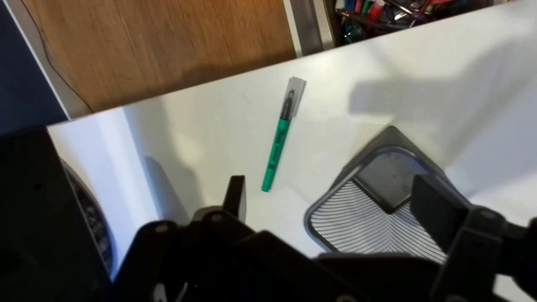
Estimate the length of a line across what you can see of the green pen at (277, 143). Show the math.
Physical span ≈ 13.5 cm
Edges: (262, 191), (298, 78)
Span in pixels = √((298 - 262)² + (191 - 78)²) = 119 px
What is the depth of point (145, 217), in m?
0.460
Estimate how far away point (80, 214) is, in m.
0.316
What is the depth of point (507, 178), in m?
0.274
